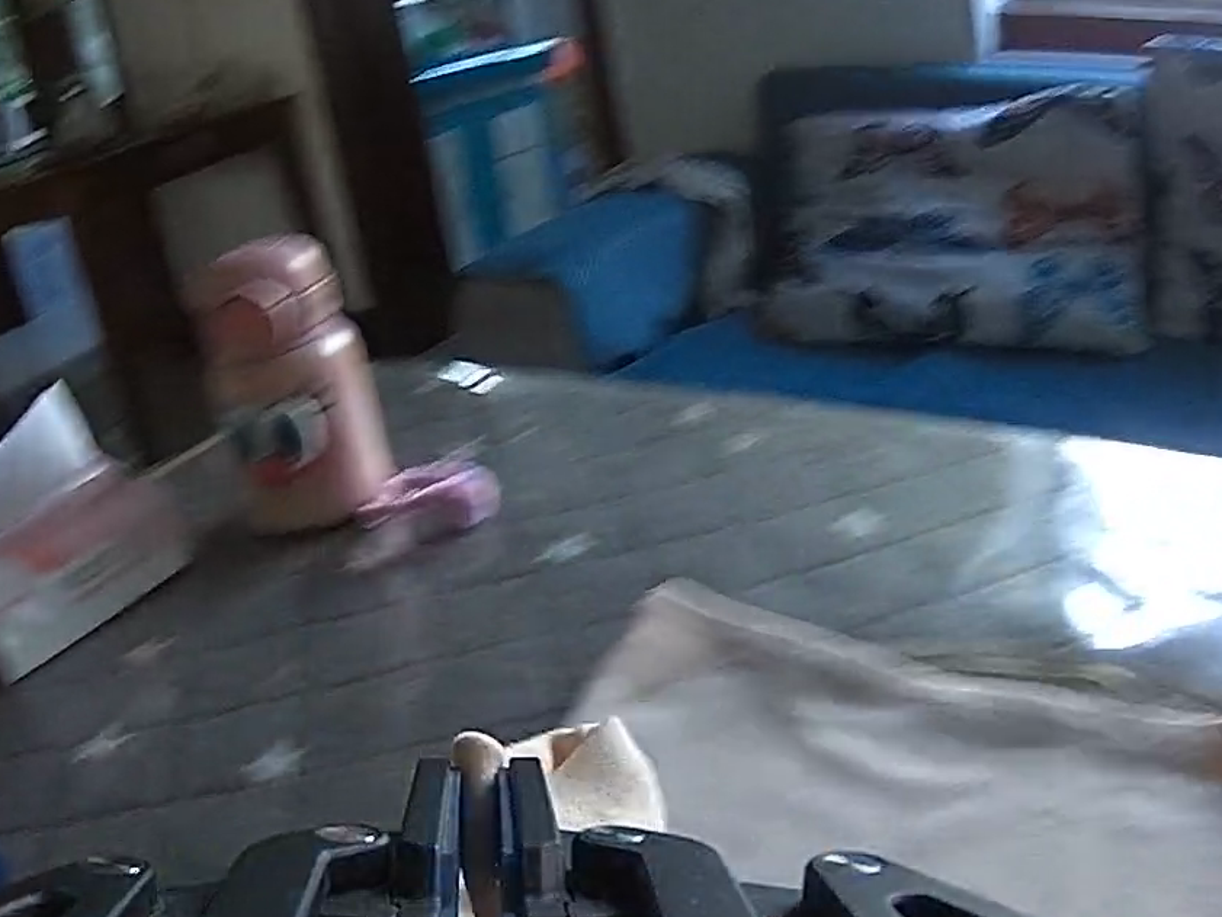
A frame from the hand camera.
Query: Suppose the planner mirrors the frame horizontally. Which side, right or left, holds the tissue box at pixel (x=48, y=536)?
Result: right
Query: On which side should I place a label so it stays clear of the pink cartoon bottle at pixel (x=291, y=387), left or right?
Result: right
